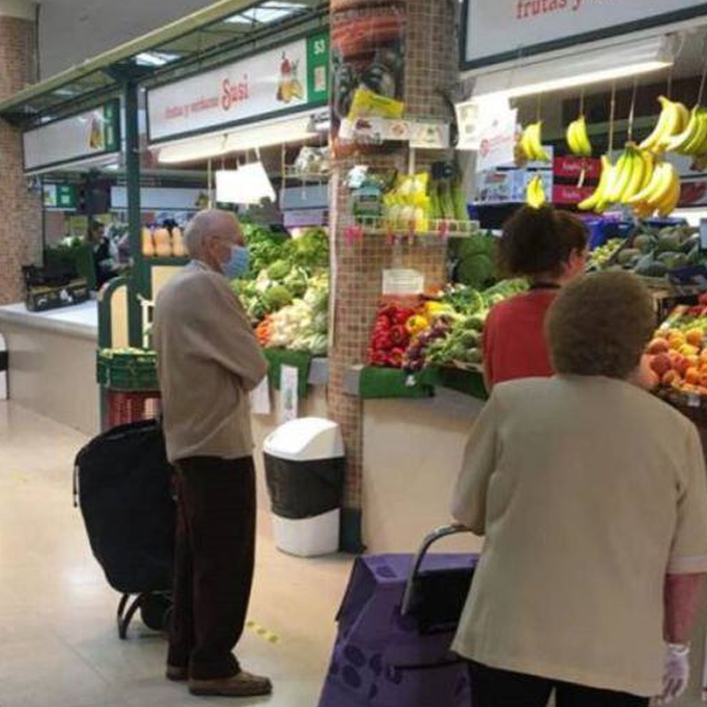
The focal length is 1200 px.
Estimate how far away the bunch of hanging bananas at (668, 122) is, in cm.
550.0
